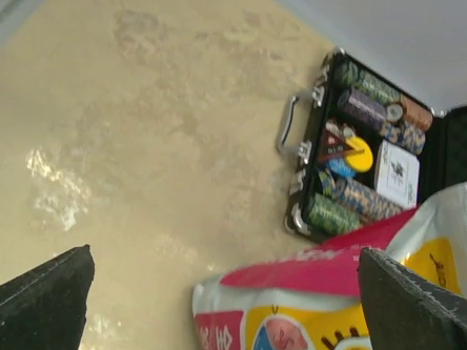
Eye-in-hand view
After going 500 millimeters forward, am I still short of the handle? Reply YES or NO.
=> NO
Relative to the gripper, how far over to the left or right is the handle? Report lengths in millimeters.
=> 73 right
